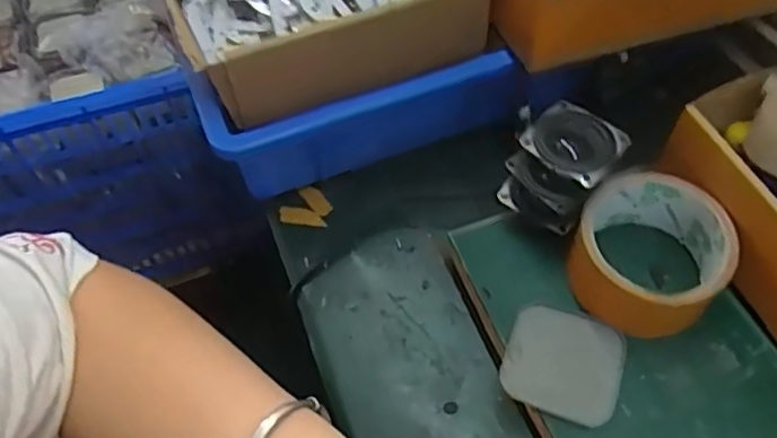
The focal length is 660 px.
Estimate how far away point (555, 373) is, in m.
0.391
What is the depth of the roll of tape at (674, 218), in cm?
40.2
